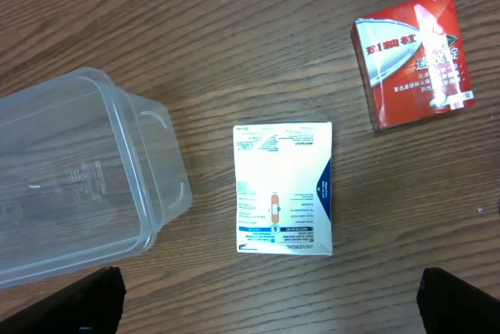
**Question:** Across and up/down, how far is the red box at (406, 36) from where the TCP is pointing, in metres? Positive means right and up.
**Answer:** (0.104, 0.067)

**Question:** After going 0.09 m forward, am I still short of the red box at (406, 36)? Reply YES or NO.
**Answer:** YES

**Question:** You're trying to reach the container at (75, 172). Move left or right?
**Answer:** left

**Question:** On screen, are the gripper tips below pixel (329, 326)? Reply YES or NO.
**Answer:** NO

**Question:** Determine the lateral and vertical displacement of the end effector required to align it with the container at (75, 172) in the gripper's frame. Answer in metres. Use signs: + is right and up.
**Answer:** (-0.206, -0.067)

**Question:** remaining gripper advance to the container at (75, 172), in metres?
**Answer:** 0.225

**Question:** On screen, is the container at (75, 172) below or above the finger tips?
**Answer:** above

